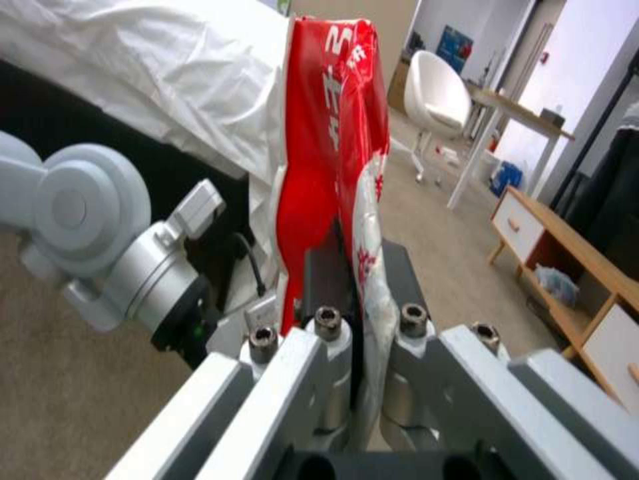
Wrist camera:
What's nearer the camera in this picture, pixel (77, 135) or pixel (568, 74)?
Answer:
pixel (77, 135)
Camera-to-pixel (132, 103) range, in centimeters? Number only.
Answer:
69
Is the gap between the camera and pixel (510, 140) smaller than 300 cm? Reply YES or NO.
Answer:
NO
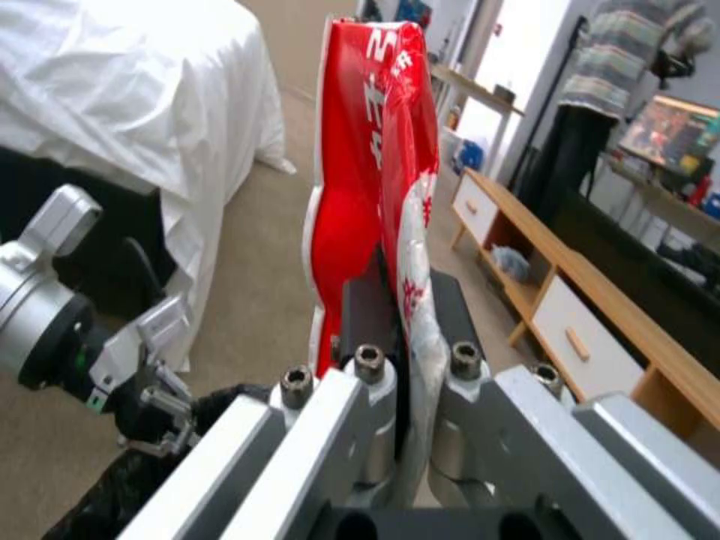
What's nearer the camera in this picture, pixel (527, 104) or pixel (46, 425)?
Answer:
pixel (46, 425)
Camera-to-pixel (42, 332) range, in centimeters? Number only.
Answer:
30
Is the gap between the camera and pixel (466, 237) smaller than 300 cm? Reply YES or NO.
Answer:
YES
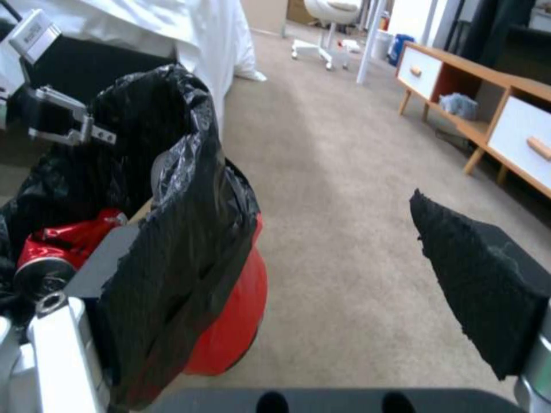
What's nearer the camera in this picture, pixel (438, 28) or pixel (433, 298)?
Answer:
pixel (433, 298)
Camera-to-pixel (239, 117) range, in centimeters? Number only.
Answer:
142
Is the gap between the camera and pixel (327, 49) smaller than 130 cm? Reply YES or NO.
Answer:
NO
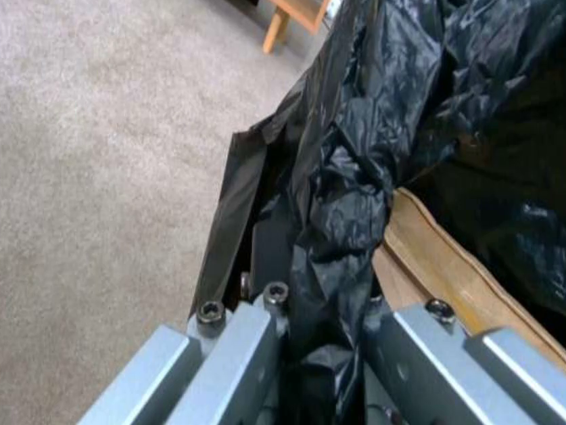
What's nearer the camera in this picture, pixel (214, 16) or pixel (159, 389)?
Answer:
pixel (159, 389)
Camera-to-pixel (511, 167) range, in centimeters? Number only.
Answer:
19
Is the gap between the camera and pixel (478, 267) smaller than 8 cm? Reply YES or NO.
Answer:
NO
